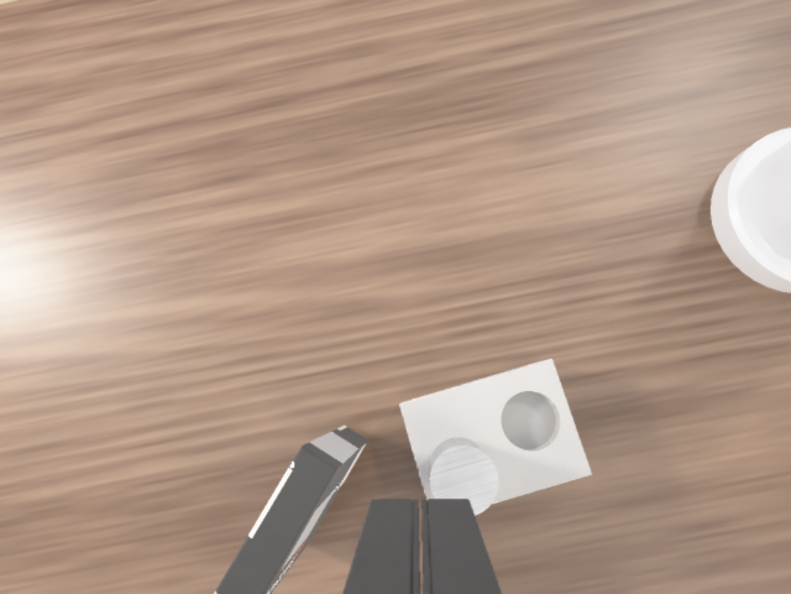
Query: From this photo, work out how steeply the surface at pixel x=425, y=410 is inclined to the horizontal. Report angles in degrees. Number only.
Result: 0
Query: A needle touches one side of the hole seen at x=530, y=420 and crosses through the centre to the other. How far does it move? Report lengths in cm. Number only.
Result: 2.9
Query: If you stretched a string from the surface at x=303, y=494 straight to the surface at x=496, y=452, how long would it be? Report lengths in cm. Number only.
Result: 10.5
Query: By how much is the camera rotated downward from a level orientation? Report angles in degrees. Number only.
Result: 80
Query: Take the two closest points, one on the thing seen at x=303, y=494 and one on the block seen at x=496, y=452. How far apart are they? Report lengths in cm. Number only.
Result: 2.3
